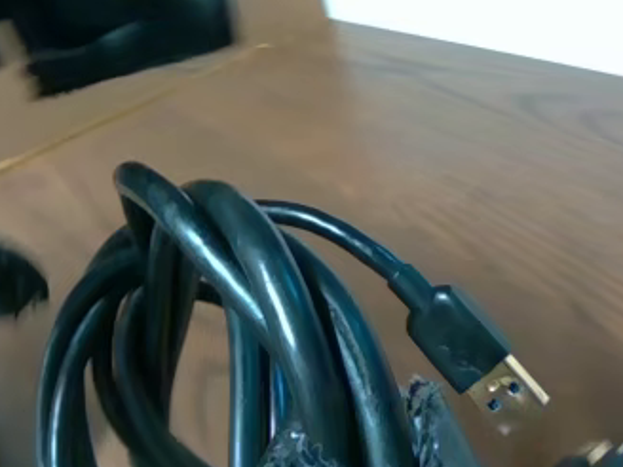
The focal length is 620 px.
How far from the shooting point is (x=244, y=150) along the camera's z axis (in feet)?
2.57

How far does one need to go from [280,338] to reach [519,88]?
0.71 meters

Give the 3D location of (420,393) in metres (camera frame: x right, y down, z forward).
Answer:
(0.016, 0.024, 0.090)

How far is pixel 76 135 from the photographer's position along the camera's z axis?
973 mm

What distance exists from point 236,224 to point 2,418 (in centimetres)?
49.5

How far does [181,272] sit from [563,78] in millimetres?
687

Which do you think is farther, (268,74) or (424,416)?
(268,74)

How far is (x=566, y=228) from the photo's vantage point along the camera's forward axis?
0.51 meters

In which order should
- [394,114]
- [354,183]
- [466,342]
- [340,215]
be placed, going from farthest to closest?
[394,114]
[354,183]
[340,215]
[466,342]

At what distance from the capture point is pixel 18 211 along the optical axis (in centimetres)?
82.3

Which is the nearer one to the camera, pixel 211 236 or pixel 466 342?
pixel 211 236

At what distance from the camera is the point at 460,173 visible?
24.14 inches

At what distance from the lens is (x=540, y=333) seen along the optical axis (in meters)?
0.43

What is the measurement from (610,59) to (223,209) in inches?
27.87

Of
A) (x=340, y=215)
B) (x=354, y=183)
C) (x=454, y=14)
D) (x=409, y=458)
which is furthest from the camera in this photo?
(x=454, y=14)

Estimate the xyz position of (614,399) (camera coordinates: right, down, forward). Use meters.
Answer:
(0.188, 0.103, 0.368)

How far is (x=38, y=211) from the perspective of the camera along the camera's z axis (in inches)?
31.75

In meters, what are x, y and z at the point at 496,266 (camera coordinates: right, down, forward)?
(0.151, 0.027, 0.493)

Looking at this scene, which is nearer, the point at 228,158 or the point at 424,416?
the point at 424,416

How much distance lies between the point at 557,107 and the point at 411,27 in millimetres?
354

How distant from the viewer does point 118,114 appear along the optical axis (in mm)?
992

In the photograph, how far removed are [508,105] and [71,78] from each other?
0.61 meters

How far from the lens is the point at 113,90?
0.97 metres
